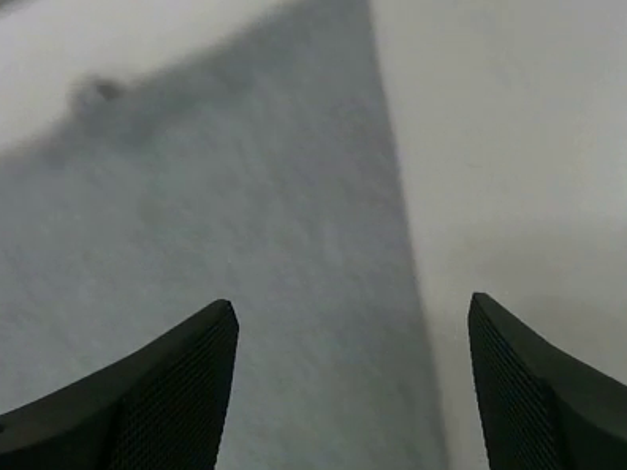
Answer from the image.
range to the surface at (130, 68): 12.6 in
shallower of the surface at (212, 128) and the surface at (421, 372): The surface at (421, 372)
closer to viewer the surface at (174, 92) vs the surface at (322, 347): The surface at (322, 347)
